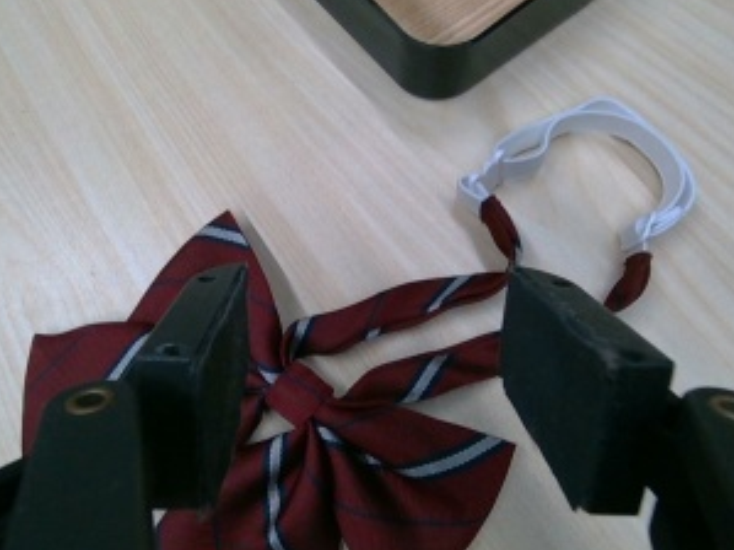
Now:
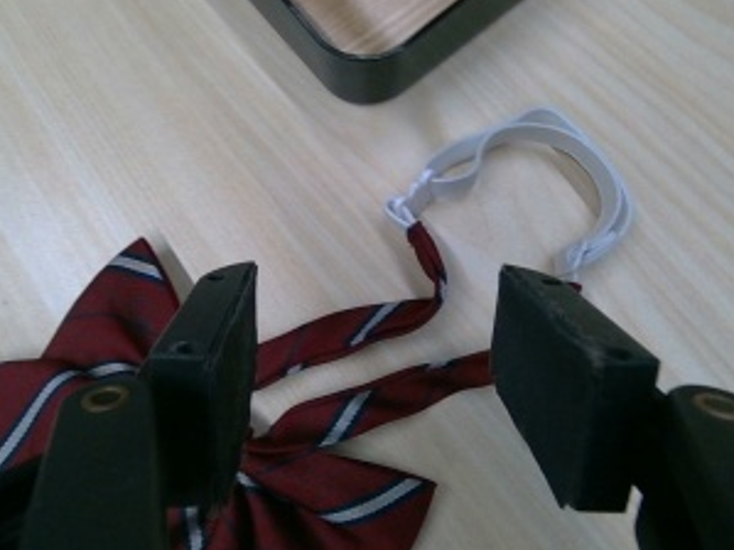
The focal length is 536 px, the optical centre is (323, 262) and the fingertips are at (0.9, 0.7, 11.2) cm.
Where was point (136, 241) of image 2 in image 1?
[221, 215]
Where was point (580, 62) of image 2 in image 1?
[635, 64]
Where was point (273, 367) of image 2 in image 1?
[352, 330]
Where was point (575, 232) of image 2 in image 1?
[638, 212]
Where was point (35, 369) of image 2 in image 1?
[122, 331]
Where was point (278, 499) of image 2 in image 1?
[359, 454]
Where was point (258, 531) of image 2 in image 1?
[339, 486]
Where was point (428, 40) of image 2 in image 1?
[492, 41]
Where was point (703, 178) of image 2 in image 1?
out of view
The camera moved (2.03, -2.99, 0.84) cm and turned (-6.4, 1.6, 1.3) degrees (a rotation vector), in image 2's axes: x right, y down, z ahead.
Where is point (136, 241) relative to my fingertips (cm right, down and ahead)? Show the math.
Match in image 1: (221, 215)
Lens distortion: small
Corrected for the turn = (221, 215) rotated by (6.4, -1.6, -1.3) degrees = (202, 156)
Parallax in y = 156 - 241 = -85 px
Pixels from centre = 156 - 262 = -106 px
Depth = (focal length * move down - pixels from centre * move ahead) / parallax = (536 * (-2.99) - (-106) * 0.84) / (-85) = (-1602.64 - (-89.04)) / (-85) = -1513.6 / (-85) = 17.8 cm
Right of the camera = (x - centre x) * depth / focal length = (136 - 323) * 17.8 / 536 = -6.2 cm
Down from the camera = (y - centre y) * depth / focal length = (241 - 262) * 17.8 / 536 = -0.7 cm
From the fingertips = (right, down, depth) - fingertips = (-6.2, -0.7, 17.8) - (0.9, 0.7, 11.2) = (-7.1, -1.4, 6.6) cm
Between the fingers? no
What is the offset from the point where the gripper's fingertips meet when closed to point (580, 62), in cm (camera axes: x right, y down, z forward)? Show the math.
Match in image 1: (635, 64)
Lens distortion: small
Corrected for the turn = (635, 64) rotated by (6.4, -1.6, -1.3) degrees = (625, -11)
Parallax in y = -11 - 62 = -73 px
Pixels from centre = -11 - 262 = -273 px
Depth = (focal length * move down - pixels from centre * move ahead) / parallax = (536 * (-2.99) - (-273) * 0.84) / (-73) = (-1602.64 - (-229.32)) / (-73) = -1373.32 / (-73) = 18.8 cm
Right of the camera = (x - centre x) * depth / focal length = (580 - 323) * 18.8 / 536 = 9.0 cm
Down from the camera = (y - centre y) * depth / focal length = (62 - 262) * 18.8 / 536 = -7.0 cm
From the fingertips = (right, down, depth) - fingertips = (9.0, -7.0, 18.8) - (0.9, 0.7, 11.2) = (8.1, -7.7, 7.6) cm
Between the fingers? no
